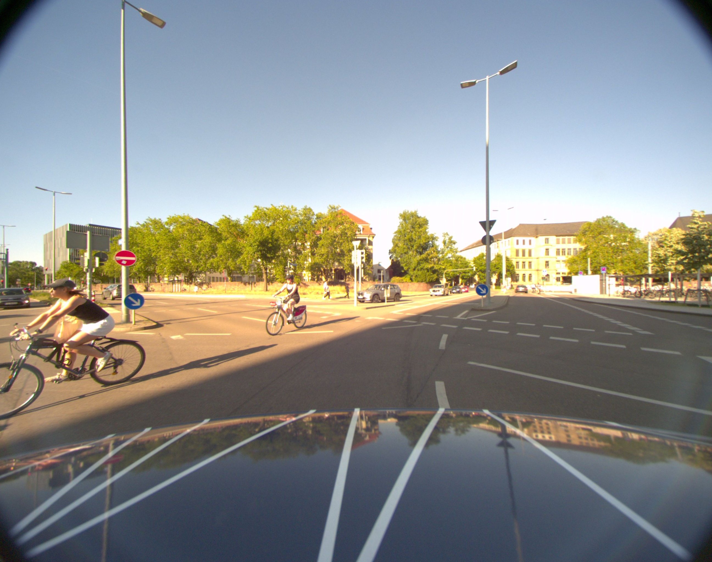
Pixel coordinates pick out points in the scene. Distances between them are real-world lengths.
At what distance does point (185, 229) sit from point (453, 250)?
64.9 metres

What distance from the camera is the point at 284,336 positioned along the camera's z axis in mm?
7514

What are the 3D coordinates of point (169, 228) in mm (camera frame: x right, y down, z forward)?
(-43785, -12901, 58124)

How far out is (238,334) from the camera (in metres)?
7.92

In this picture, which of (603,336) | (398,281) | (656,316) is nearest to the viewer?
(603,336)

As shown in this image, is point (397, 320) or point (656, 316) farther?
point (656, 316)

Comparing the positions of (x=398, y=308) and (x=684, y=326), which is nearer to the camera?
(x=684, y=326)

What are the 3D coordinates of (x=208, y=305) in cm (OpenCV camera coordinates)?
(-1120, 159, 1885)

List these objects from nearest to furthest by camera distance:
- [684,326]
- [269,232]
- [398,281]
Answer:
[684,326], [269,232], [398,281]

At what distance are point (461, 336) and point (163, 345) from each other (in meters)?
8.33

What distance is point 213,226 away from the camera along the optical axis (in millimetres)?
53209

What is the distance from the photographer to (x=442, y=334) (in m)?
7.54

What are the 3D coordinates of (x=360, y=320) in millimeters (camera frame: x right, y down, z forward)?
(132, 1486, 10018)

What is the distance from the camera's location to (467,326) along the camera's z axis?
8.75 m

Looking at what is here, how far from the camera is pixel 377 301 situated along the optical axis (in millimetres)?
19950

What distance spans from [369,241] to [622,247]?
66.4m

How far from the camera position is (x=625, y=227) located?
66823mm

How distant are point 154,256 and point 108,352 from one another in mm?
64474

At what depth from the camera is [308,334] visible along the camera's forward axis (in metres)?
7.60

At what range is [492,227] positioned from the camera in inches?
518

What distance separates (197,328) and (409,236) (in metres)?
62.1

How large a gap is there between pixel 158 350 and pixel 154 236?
6489 cm

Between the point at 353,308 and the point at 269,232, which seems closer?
the point at 353,308
